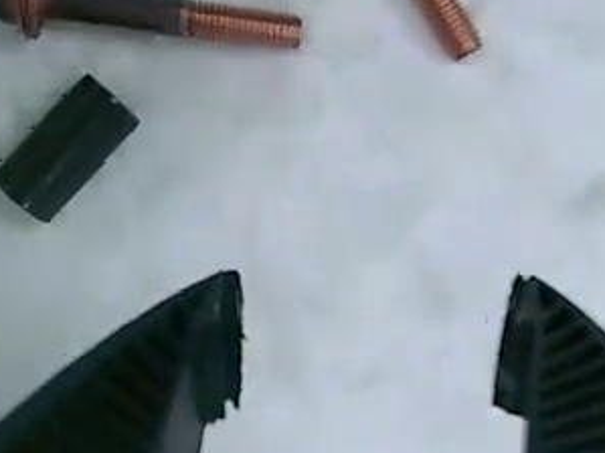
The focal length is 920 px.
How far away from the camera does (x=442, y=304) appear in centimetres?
22.5

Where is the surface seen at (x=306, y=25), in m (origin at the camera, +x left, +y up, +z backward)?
(-0.001, 0.051, -0.229)

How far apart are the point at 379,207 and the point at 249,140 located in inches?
1.42

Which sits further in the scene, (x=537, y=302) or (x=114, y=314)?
(x=114, y=314)

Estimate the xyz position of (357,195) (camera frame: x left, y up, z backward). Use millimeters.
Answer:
(-13, 8, -226)

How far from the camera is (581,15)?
0.748ft

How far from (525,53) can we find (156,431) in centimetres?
15.9

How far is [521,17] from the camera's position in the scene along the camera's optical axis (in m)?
0.228

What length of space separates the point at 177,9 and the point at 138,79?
22 mm

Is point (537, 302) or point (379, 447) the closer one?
point (537, 302)

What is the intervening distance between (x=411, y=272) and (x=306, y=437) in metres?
0.047

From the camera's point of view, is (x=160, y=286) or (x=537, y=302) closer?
(x=537, y=302)

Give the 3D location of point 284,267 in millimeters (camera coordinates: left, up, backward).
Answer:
(4, -10, -226)

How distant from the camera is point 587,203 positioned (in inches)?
8.87

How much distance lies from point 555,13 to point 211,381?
0.149m

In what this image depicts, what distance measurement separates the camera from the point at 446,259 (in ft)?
0.739

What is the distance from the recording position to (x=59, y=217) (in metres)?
0.227

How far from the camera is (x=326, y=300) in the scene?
0.225m

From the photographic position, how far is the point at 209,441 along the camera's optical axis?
223 mm

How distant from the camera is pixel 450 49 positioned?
224 mm
